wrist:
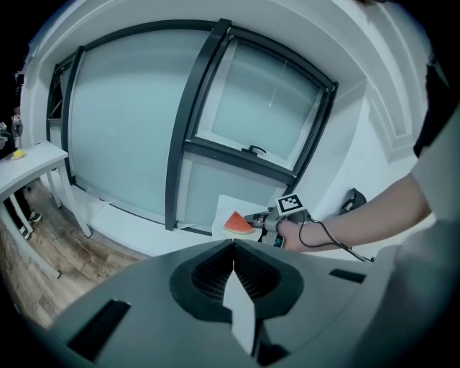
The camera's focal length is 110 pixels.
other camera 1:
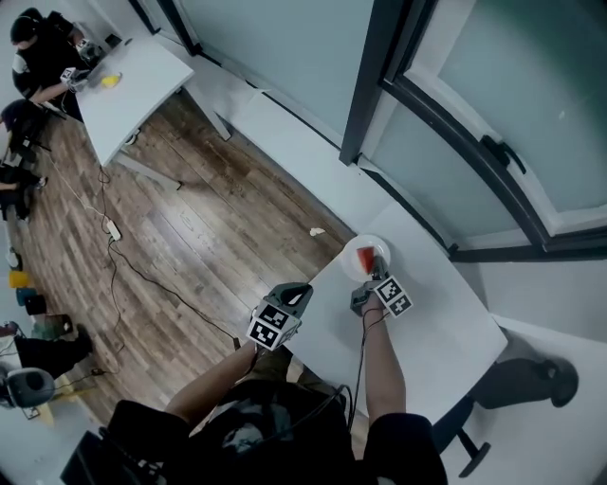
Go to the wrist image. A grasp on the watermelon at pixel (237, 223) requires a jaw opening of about 6 centimeters.
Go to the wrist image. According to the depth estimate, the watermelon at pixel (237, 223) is 29 centimeters from the camera.
